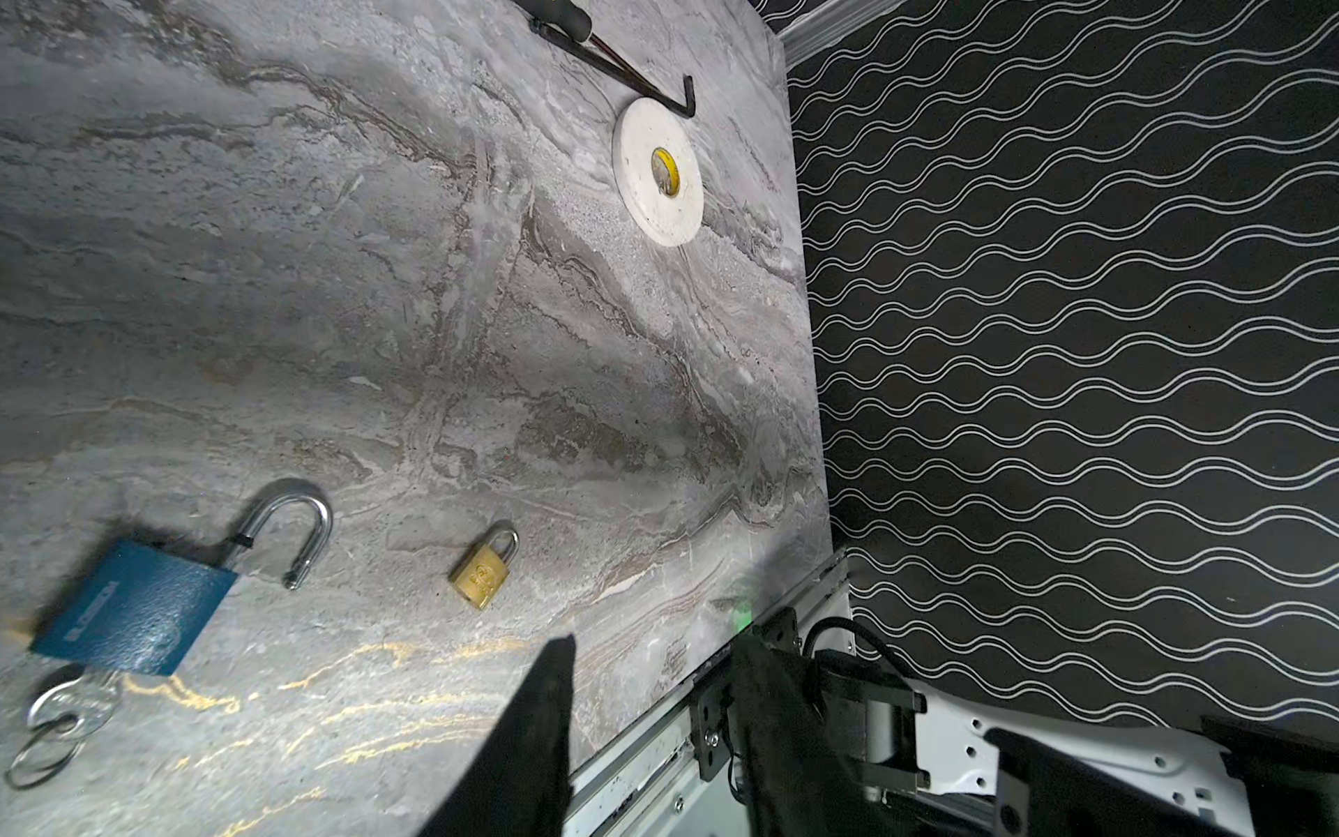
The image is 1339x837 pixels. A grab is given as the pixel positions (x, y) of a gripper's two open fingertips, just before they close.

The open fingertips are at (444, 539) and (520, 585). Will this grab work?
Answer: Yes

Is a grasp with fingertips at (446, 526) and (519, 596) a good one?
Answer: Yes

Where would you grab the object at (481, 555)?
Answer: [[455, 537], [513, 583]]

